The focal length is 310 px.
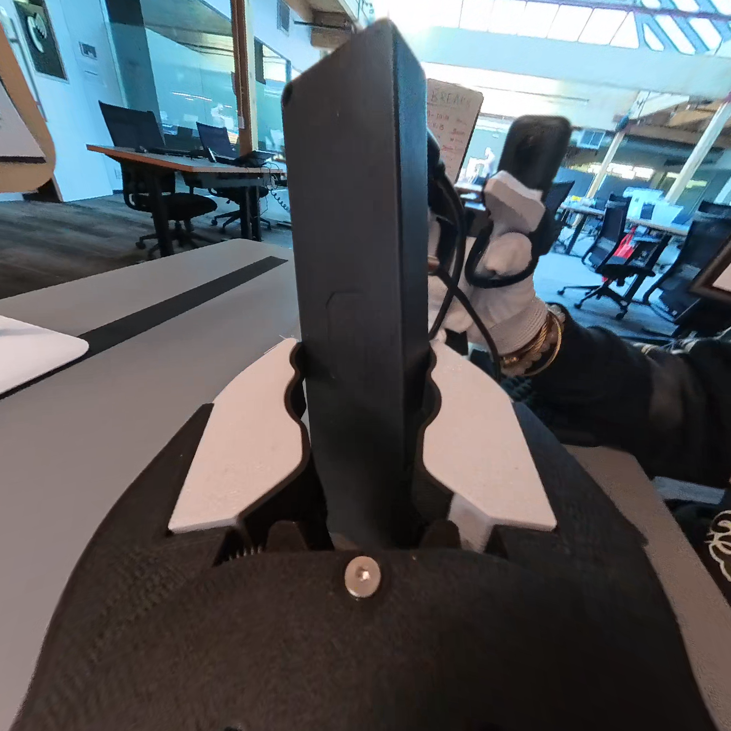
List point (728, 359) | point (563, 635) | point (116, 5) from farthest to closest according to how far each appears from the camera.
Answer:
1. point (116, 5)
2. point (728, 359)
3. point (563, 635)

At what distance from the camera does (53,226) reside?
2868 millimetres

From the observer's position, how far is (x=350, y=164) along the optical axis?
95 mm

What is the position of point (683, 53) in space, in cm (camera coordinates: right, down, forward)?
(453.5, -445.4, 437.3)

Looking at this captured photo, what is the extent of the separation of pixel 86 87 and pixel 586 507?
6027 mm

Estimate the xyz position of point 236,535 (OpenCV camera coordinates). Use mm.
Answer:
(-26, 34, 61)

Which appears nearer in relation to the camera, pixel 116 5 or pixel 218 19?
pixel 116 5

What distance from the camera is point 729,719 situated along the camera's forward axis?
6.08 inches

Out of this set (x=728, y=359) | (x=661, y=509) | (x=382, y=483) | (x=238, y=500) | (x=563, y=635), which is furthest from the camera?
(x=728, y=359)

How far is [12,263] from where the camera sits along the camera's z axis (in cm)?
210.5

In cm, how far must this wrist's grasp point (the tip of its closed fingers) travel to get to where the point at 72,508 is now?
21.6

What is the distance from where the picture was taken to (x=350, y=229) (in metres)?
0.10

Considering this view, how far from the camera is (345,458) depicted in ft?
0.40

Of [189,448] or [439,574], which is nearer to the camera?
[439,574]

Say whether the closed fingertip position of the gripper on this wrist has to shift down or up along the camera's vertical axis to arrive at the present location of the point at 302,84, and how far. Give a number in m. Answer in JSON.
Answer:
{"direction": "up", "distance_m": 0.079}

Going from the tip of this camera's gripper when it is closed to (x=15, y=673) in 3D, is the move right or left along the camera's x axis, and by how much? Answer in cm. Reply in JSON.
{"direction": "left", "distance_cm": 15.3}

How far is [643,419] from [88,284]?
72.1 cm

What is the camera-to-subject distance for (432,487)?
6.9 centimetres

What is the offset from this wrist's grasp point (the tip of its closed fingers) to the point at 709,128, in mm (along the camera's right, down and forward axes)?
(5138, -3526, 4432)

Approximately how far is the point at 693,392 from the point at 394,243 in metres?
0.37

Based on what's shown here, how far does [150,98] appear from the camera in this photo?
4070mm

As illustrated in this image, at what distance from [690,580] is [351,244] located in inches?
12.43

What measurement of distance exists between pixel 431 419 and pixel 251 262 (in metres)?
0.65

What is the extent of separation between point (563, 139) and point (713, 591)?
1.087ft

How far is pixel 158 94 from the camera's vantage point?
13.260 feet

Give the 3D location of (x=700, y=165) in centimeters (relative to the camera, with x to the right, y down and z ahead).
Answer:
(523.2, -312.8, 478.6)

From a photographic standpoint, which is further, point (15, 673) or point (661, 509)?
point (661, 509)
